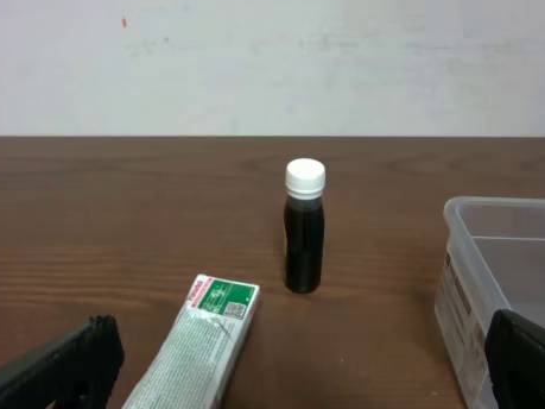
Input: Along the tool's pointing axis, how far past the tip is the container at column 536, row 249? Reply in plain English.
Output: 17.9 cm in the pointing direction.
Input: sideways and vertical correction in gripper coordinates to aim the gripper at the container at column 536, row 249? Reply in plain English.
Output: Move the gripper 18.8 cm to the right and 9.6 cm down.
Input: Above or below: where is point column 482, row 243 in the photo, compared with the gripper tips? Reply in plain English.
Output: In the photo, point column 482, row 243 is above the gripper tips.
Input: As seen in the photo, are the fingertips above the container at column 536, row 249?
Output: No.
